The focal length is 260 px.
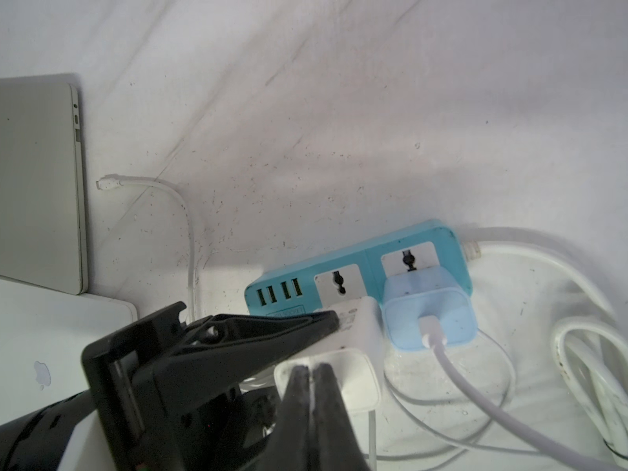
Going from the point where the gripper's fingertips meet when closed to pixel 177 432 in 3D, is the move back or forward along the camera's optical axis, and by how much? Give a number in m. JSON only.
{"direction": "forward", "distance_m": 0.022}

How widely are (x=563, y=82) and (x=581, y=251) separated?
0.099m

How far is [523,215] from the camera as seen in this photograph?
0.582ft

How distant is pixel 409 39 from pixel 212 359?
0.221 meters

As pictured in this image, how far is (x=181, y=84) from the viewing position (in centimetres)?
23.8

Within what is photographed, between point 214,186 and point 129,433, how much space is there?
17.6cm

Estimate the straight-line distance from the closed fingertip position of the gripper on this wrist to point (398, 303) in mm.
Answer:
67

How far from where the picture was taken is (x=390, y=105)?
0.192 metres

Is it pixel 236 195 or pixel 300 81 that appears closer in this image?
pixel 300 81

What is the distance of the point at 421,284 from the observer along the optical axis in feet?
0.490

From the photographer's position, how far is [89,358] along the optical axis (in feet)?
0.374

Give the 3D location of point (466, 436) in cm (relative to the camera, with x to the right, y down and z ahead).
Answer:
(11.7, 14.3, 20.7)

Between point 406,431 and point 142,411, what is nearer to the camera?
point 142,411

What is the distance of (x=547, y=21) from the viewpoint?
6.32 inches

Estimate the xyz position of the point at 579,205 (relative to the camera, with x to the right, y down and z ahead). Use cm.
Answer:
(16.7, -1.8, 16.8)

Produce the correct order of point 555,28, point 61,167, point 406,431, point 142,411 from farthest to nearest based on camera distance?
point 61,167 > point 406,431 > point 555,28 > point 142,411

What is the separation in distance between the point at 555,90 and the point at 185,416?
0.269 metres

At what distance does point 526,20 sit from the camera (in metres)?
0.163

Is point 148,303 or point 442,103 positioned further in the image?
point 148,303

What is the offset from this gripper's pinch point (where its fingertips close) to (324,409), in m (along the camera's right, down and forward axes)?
(0.003, -0.005, -0.023)

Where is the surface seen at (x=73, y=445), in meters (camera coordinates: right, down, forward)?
(-0.101, 0.082, 0.111)

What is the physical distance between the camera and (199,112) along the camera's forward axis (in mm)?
236

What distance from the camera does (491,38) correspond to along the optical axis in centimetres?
17.0

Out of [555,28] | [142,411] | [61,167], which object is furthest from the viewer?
[61,167]

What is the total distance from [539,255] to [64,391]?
20.28 inches

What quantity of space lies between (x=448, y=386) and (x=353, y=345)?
13.6 centimetres

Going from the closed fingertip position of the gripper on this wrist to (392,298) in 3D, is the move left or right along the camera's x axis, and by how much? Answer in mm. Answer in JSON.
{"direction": "right", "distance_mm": 43}
